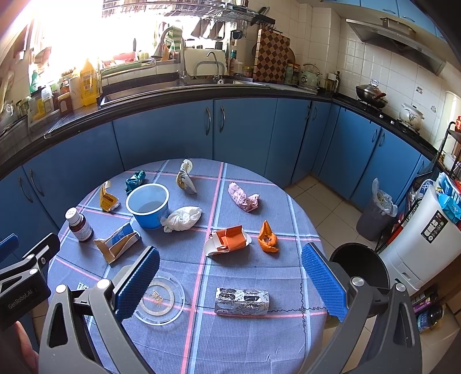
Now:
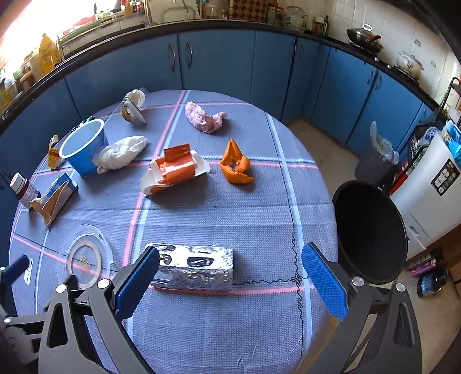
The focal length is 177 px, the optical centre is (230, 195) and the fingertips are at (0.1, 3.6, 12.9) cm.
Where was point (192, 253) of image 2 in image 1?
[246, 293]
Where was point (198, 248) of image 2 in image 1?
[249, 291]
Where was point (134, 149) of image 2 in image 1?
[194, 218]
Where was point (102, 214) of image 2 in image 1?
[171, 264]
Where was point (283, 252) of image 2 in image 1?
[295, 294]
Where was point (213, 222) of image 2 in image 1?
[254, 276]
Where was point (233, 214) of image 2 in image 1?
[266, 271]
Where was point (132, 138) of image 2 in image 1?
[191, 208]
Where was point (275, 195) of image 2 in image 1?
[291, 260]
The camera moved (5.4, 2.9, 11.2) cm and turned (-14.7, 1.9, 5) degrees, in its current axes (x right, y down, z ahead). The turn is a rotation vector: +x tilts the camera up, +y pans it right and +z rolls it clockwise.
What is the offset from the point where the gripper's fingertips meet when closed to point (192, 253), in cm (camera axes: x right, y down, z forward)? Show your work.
In image 1: (246, 293)
Lens distortion: too large to triangulate
Depth by eye ~ 13.3 cm
Right of the camera ~ -3.0 cm
Down from the camera ~ 4.6 cm
From the fingertips = (right, down, depth) - fingertips = (-3.0, 4.6, 13.3) - (0.1, 3.6, 12.9) = (-3.1, 1.0, 0.4) cm
Between the fingers? maybe
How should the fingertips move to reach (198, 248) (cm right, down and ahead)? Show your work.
In image 1: (249, 291)
Lens distortion: too large to triangulate
Depth by eye ~ 13.8 cm
Right of the camera ~ -2.7 cm
Down from the camera ~ 4.4 cm
From the fingertips = (right, down, depth) - fingertips = (-2.7, 4.4, 13.8) - (0.1, 3.6, 12.9) = (-2.8, 0.8, 0.9) cm
Between the fingers? maybe
